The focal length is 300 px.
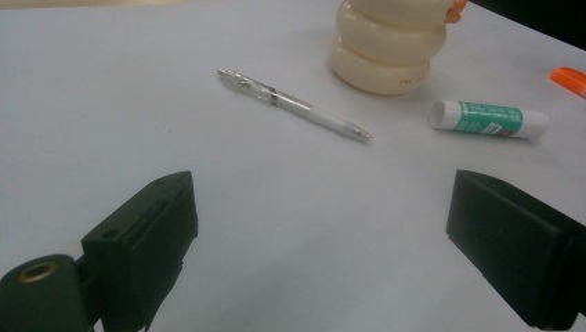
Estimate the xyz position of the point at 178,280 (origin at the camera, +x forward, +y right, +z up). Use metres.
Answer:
(0.147, -0.056, -0.056)

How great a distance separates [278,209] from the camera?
184mm

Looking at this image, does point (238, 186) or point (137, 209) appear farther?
point (238, 186)

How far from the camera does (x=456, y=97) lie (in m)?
0.309

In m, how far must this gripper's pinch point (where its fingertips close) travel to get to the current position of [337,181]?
0.095

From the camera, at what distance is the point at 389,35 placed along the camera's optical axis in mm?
247

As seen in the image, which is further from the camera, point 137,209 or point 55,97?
point 55,97

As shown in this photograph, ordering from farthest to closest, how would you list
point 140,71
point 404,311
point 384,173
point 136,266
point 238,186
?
point 140,71
point 384,173
point 238,186
point 404,311
point 136,266

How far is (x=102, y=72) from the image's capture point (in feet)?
0.830

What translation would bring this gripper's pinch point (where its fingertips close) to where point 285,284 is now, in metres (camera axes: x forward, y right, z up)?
(0.040, -0.014, -0.053)

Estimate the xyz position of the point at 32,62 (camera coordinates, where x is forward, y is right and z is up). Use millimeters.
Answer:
(249, -218, 86)

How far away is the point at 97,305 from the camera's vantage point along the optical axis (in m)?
0.060

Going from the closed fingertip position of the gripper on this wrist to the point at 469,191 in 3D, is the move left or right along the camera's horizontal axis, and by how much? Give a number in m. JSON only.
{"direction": "right", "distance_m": 0.041}

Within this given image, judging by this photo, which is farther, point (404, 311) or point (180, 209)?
point (404, 311)

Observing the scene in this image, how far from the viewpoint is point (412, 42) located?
24.7 cm

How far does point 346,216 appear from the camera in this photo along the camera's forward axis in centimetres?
18.8

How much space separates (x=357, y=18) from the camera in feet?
0.837

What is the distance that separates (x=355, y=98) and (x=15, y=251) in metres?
0.258

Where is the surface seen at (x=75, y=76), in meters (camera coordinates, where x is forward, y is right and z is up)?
(0.244, -0.179, 0.073)

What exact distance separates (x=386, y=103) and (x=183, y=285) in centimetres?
23.0

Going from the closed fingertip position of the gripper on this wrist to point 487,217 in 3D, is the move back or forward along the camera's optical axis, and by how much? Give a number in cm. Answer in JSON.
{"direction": "back", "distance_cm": 3.5}

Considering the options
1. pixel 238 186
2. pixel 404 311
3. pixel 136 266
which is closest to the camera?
pixel 136 266

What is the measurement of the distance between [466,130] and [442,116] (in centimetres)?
2.8

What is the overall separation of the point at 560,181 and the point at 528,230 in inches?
9.35

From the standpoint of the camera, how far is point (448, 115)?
0.817 feet

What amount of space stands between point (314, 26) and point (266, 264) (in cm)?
32.1

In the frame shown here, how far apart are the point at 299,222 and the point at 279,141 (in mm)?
70
